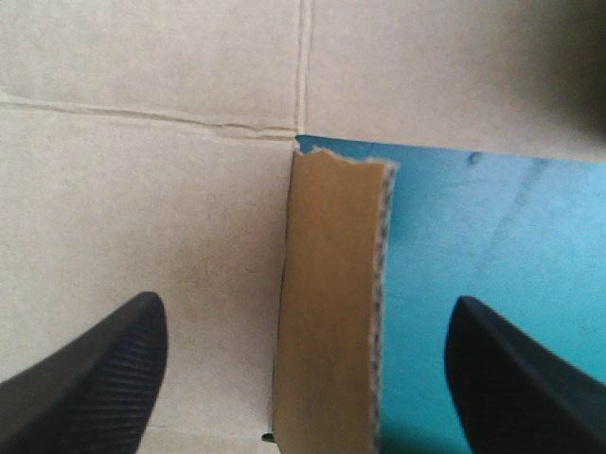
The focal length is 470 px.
| the teal-green cover at <473, 237> distance from viewpoint | 0.157 m. |
| camera depth of the spot at pixel <195, 94> | 0.141 m. |
| farther target (the spot at pixel <522, 337>, the spot at pixel <22, 206>) | The spot at pixel <22, 206>. |
